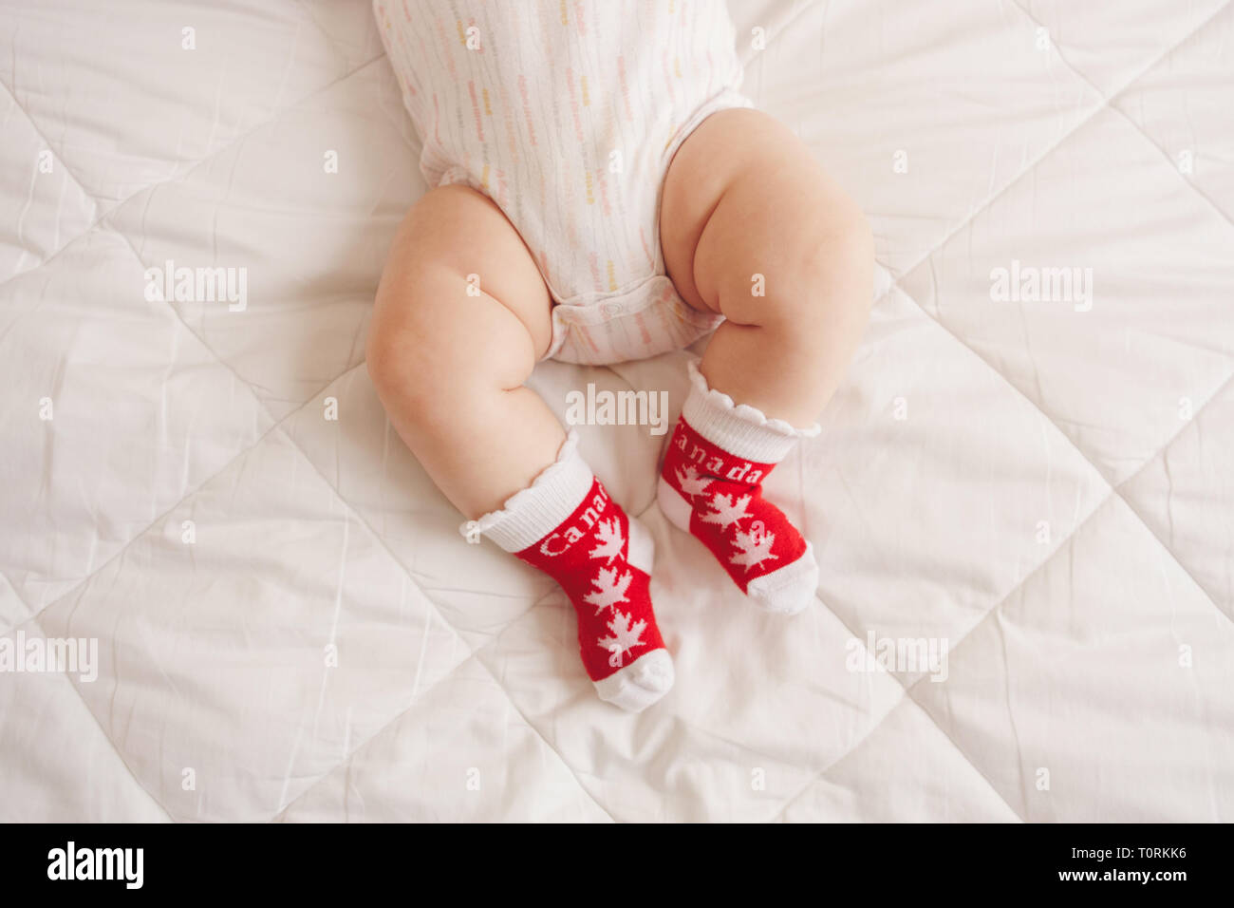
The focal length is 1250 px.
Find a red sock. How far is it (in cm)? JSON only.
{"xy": [590, 574], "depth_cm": 56.9}
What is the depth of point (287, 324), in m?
0.620
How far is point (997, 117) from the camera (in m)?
0.625
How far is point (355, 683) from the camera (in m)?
0.576
